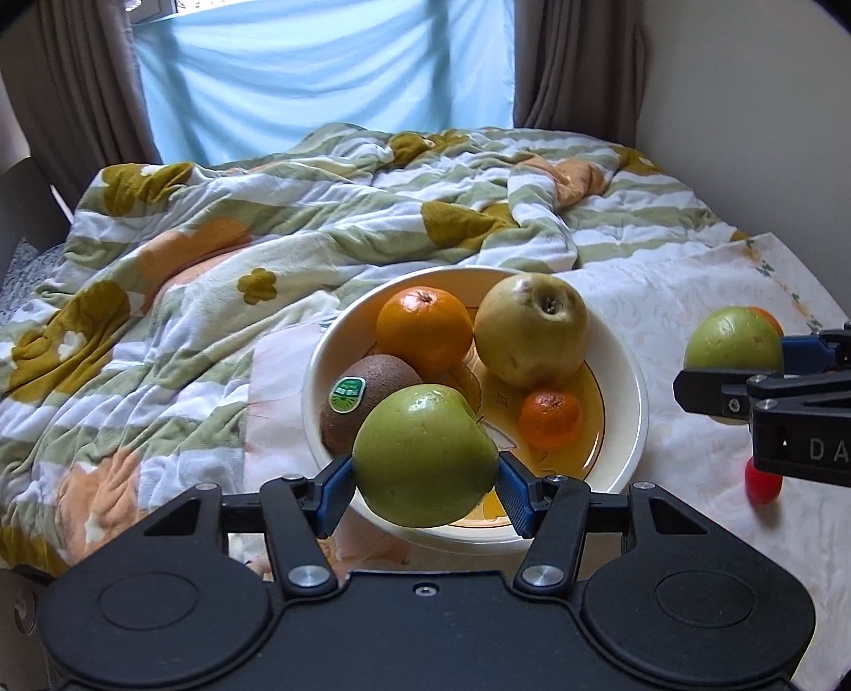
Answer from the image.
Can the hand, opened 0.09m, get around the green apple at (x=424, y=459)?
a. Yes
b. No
a. Yes

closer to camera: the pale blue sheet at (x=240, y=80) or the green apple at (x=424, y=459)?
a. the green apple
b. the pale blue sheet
a. the green apple

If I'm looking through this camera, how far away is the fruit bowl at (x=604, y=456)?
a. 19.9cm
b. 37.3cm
a. 19.9cm

